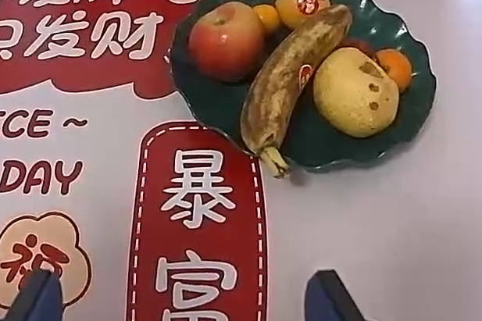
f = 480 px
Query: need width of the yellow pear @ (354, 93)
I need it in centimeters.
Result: 7.0 centimeters
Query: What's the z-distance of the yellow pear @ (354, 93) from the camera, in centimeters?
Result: 33.5 centimeters
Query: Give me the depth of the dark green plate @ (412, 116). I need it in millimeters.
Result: 357 millimeters
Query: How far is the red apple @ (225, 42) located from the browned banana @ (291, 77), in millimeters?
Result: 68 millimeters
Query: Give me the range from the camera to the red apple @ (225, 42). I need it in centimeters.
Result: 38.1 centimeters
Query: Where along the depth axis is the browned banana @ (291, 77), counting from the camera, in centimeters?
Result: 34.5 centimeters
